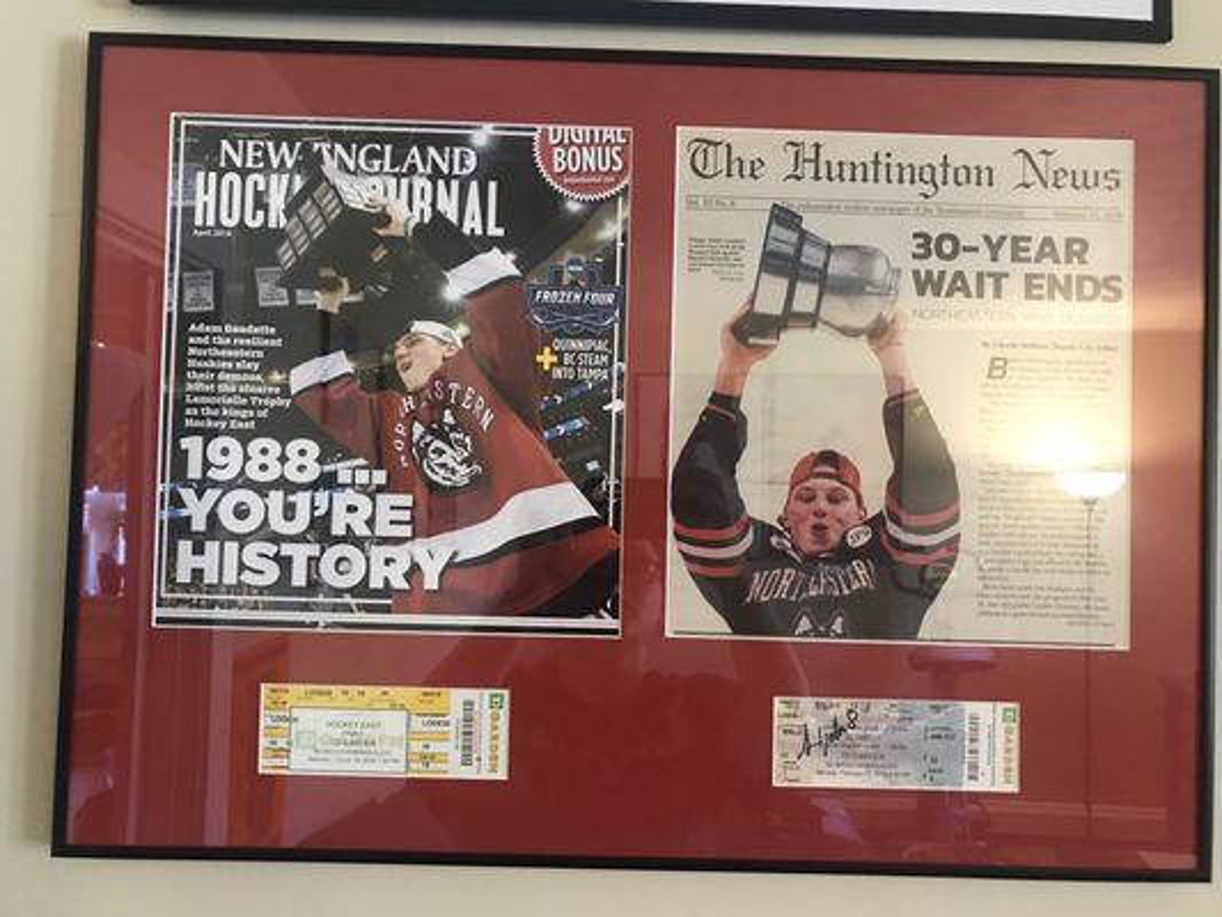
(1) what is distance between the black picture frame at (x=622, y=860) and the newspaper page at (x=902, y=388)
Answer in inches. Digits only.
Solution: 12.2
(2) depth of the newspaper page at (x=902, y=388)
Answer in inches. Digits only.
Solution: 40.0
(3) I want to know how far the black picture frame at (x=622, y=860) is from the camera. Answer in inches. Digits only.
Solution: 39.4
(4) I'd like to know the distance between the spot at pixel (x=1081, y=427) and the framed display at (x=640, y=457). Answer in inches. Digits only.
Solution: 9.9
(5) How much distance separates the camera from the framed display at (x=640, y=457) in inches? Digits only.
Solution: 39.9
